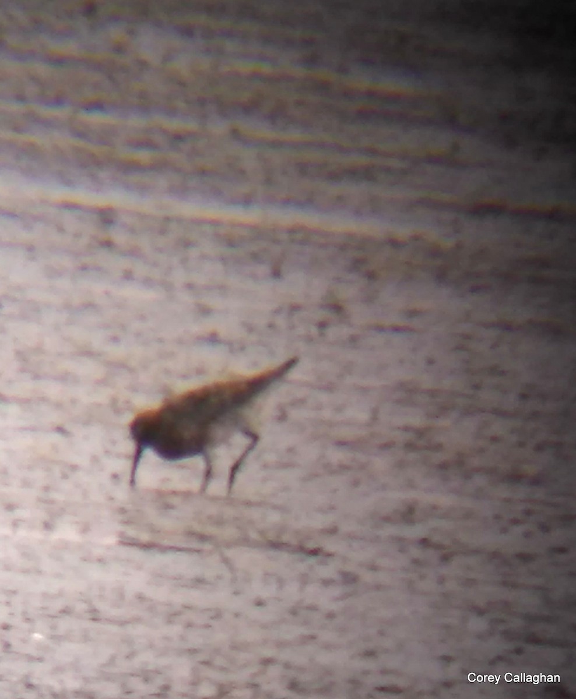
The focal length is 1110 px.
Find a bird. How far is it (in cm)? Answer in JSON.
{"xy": [203, 420], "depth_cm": 88.6}
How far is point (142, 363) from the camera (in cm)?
90.8
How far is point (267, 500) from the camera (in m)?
0.893
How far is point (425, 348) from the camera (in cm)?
91.6
